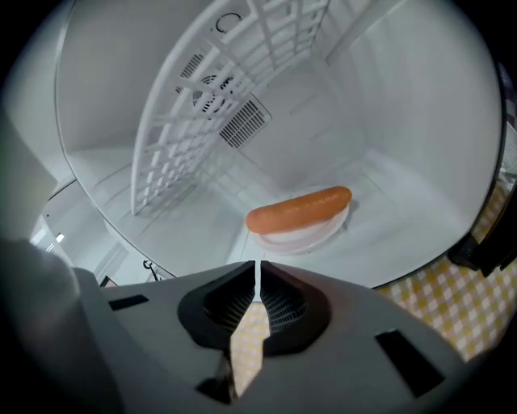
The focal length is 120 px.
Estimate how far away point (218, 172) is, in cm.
24.3
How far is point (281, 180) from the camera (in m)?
0.23
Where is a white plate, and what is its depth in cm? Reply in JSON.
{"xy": [295, 242], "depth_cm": 15.6}
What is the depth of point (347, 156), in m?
0.17
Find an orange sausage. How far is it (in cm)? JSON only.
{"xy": [305, 210], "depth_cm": 15.7}
